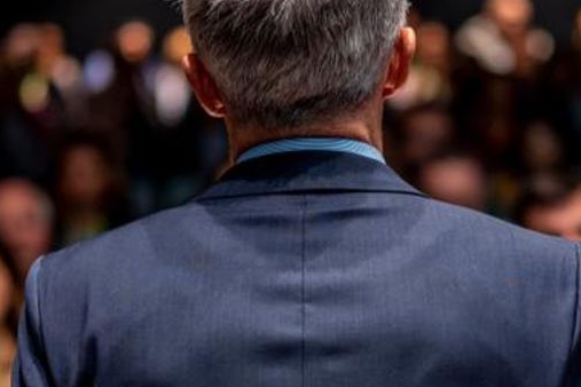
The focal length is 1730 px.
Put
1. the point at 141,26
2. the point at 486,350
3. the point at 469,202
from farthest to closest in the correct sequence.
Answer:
the point at 141,26 → the point at 469,202 → the point at 486,350

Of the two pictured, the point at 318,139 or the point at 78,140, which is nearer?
the point at 318,139

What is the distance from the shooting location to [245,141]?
1463 mm

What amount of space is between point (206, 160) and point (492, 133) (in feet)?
4.55

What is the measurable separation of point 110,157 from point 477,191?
5.36ft

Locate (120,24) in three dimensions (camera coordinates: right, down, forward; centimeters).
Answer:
(-157, -156, 1608)

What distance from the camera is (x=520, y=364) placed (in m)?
1.39

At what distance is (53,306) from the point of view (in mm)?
1435

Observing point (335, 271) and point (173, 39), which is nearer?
point (335, 271)

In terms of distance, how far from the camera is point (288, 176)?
1432mm

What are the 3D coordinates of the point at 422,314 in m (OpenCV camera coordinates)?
(0.11, 0.10, 1.38)

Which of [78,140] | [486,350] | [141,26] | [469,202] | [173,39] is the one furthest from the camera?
[141,26]

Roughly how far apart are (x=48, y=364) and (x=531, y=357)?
0.40 metres

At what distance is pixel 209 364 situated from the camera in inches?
54.5

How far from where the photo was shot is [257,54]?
1407mm

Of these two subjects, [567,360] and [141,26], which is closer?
[567,360]

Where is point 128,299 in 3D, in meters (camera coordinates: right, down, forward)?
(-0.13, 0.09, 1.41)

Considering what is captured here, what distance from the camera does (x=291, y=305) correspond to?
1.38 m

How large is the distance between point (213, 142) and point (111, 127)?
0.53 meters

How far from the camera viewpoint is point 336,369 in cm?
137

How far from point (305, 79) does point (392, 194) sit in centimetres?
12

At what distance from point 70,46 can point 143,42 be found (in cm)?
501

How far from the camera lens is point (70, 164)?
610 centimetres
